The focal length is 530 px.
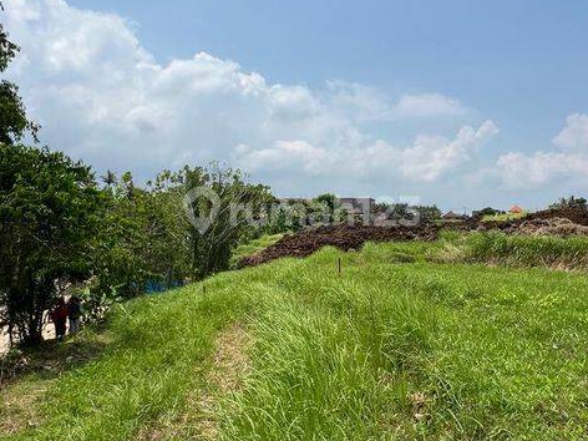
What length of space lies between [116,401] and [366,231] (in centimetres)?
1446

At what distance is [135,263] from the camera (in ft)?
31.5

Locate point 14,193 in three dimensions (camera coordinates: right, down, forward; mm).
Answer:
(-4061, -391, 7725)

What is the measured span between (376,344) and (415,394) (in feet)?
3.30

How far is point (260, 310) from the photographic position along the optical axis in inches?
324

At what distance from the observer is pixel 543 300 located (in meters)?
6.84

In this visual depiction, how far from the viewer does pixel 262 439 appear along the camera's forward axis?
3.91 meters

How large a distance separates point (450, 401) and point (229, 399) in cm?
196

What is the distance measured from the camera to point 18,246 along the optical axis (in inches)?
331

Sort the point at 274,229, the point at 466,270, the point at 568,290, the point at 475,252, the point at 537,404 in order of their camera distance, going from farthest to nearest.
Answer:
the point at 274,229 > the point at 475,252 > the point at 466,270 > the point at 568,290 > the point at 537,404

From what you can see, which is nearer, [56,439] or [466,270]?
[56,439]

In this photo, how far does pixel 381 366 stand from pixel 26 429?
12.6 ft

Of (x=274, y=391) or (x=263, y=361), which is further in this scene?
(x=263, y=361)

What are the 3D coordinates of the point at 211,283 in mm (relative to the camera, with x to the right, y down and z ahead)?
(-1956, 1486, 12552)

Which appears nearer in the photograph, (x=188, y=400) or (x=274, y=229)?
(x=188, y=400)

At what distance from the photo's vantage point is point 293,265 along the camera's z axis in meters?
12.8

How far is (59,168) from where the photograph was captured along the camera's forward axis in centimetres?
886

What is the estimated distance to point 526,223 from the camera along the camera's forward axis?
609 inches

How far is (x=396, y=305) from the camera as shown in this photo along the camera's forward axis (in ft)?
20.6

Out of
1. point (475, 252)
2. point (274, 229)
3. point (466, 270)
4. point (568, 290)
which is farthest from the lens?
point (274, 229)

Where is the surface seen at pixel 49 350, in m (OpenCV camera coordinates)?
(-4.13, 2.19, 9.01)

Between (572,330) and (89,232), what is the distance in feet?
23.5

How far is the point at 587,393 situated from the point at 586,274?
666 cm
